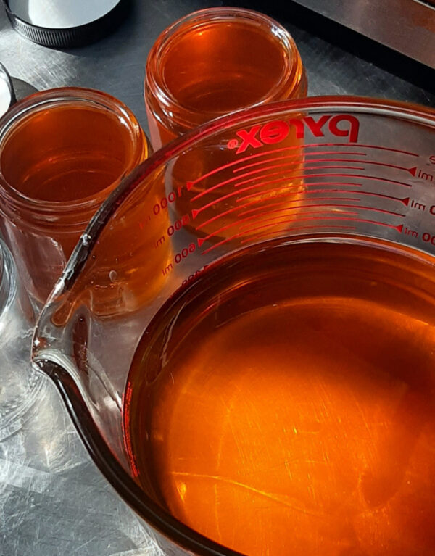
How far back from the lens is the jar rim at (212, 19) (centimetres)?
52.3 centimetres

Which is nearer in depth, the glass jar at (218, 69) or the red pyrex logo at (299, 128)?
The red pyrex logo

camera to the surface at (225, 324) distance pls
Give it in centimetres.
47.0 centimetres

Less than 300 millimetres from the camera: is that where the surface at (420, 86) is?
No

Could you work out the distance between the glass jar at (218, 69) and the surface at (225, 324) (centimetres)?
12.3 centimetres

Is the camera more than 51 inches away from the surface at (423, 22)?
No

